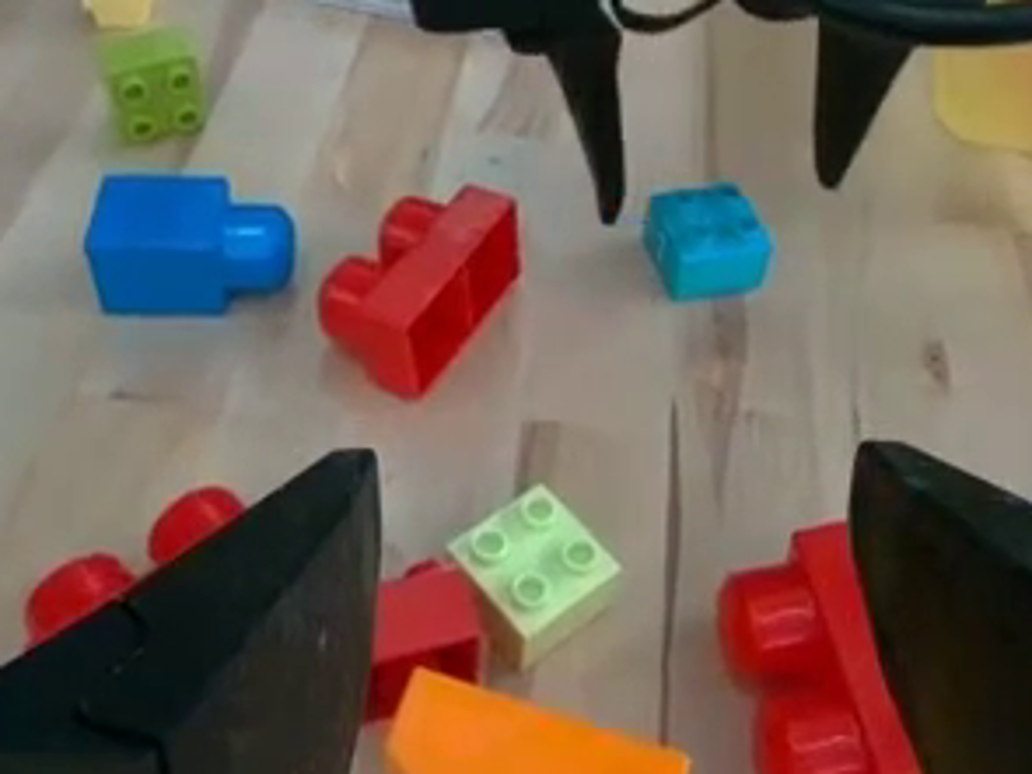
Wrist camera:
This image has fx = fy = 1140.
Does the red block at (x=418, y=281) exceed the width that fits between gripper fingers opened to 1 in? Answer yes or no.
yes
How must the lime block at (x=533, y=565) translate in the camera frame (left/right, up/down, forward/back) to arrive where the red block at (x=418, y=281) is?
left 1.3 in, up 2.8 in, forward 1.8 in
